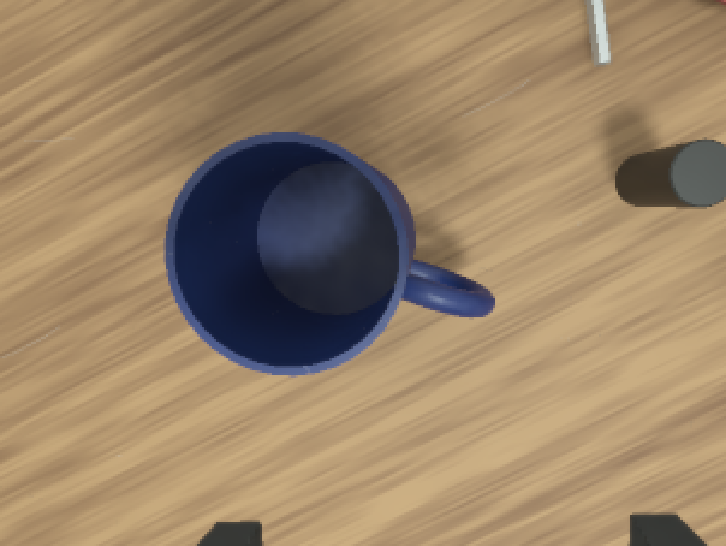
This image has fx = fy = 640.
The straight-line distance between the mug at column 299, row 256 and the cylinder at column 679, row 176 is 6.9 inches.
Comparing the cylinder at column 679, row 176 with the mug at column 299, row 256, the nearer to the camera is the cylinder.
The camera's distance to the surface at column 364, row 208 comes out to 12.2 inches.
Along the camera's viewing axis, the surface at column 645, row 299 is 11.9 inches out.
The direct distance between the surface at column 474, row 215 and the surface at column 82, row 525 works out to 10.3 inches.
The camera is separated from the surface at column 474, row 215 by 12.1 inches.
